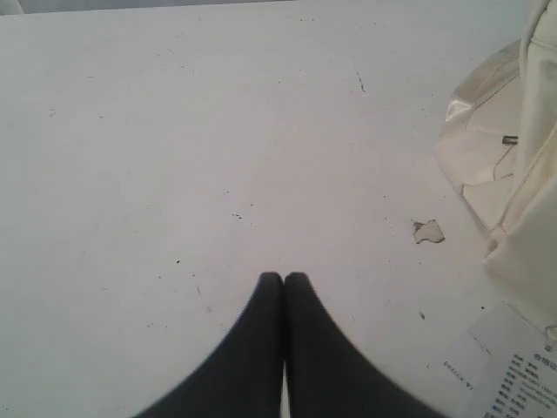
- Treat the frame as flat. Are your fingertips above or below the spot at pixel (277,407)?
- Above
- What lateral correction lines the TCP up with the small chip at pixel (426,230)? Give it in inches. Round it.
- Right 4 in
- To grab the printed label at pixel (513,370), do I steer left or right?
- Right
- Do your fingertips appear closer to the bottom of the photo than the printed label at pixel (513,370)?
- No
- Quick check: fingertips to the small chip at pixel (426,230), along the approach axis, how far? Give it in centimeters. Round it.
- Approximately 17 cm
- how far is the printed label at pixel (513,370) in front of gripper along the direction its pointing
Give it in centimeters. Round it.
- Approximately 8 cm
